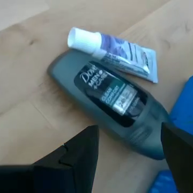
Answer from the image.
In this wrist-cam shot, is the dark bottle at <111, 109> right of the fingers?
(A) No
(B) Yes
A
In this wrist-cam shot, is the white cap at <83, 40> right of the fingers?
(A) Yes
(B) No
B
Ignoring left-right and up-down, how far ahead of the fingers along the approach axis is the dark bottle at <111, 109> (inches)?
0.5 in
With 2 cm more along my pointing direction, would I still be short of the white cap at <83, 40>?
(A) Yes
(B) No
A
